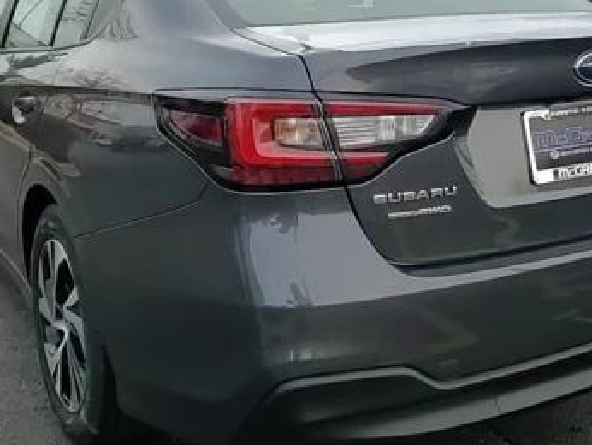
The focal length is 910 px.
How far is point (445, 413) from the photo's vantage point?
205 centimetres

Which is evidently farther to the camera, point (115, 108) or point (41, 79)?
point (41, 79)

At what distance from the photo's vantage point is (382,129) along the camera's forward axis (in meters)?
1.93

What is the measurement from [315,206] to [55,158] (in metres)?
1.05

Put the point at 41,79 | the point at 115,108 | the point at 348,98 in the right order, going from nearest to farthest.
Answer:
the point at 348,98 < the point at 115,108 < the point at 41,79

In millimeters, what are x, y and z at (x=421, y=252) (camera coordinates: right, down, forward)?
(274, 64, 1993)

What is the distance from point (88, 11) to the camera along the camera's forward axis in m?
2.79

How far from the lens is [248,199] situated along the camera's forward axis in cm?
192

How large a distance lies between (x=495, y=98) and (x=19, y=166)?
169cm

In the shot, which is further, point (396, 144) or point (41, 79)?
point (41, 79)

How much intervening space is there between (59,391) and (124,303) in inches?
31.3

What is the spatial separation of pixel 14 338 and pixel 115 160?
170 centimetres

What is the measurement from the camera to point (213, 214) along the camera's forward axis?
1.97 meters

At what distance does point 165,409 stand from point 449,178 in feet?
2.86

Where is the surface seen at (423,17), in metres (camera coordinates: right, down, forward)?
(0.35, -0.56, 2.45)

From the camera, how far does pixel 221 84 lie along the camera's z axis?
1987 millimetres

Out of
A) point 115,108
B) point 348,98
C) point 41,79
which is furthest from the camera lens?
point 41,79

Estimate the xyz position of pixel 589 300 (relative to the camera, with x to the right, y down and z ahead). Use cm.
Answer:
(69, 18, 215)

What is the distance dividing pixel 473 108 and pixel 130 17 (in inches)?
40.3

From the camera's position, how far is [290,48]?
203 cm

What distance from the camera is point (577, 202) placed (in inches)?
85.4

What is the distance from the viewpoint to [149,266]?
215 cm

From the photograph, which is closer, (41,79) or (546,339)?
(546,339)
